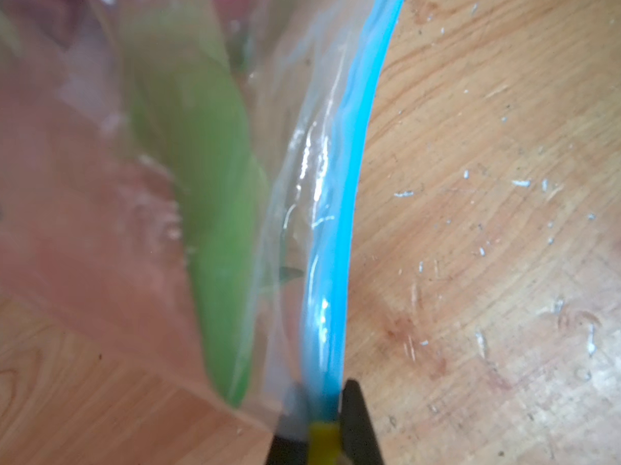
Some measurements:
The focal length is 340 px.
Which one's further back, the spot at pixel 94,387 or the spot at pixel 525,179?
spot at pixel 94,387
Give an estimate of the distance between the spot at pixel 525,179 and the spot at pixel 502,78. [millimeters] Roughly is fine. Digits only.
34
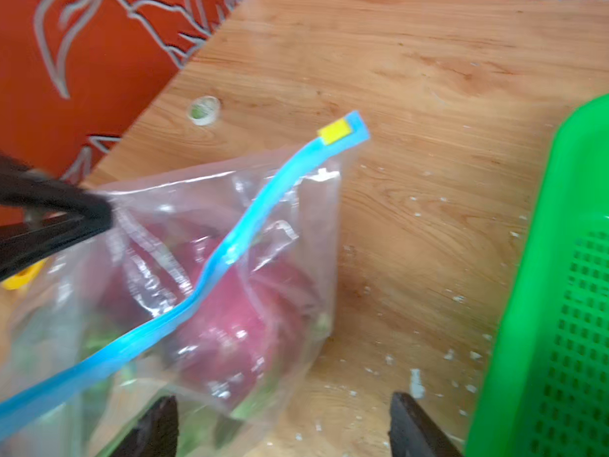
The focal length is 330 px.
Which one's further back, the spot at pixel 219,11 or the spot at pixel 134,128?
spot at pixel 219,11
Give an estimate of the distance between the spot at pixel 519,108 and the spot at pixel 282,15. [millimeters] Roughly is fine. Digits only.
399
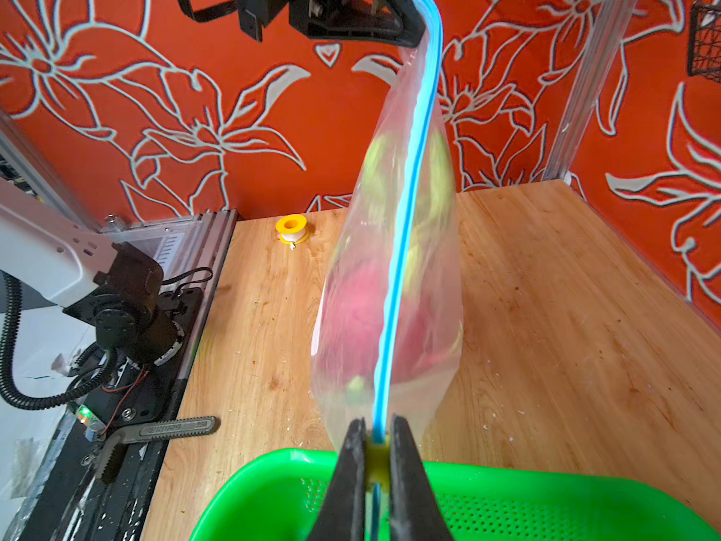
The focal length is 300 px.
Which one's further back, the spot at pixel 682,498 or the spot at pixel 404,492?
spot at pixel 682,498
Give an estimate of the distance between the spot at pixel 481,358 and the spot at pixel 267,519. [millimeters] Roughly is fine. Digits only.
286
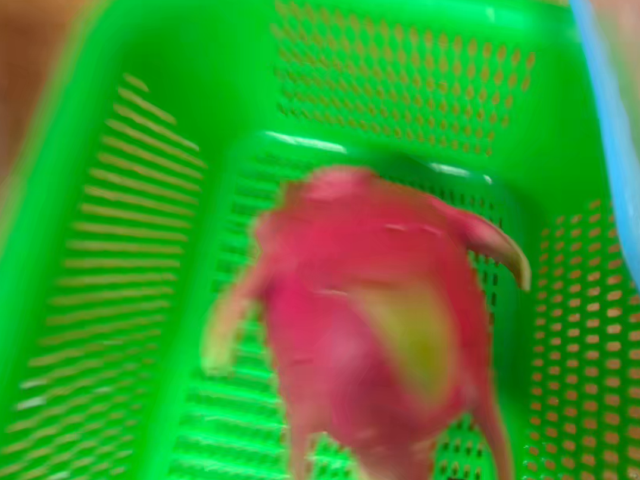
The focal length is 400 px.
Which one's further back, the spot at pixel 370,135 or the spot at pixel 129,248?
spot at pixel 370,135
Give an estimate of the distance between the spot at pixel 38,235 and the spot at pixel 370,135. [millimeters] Roughly is fine. Digits only.
182
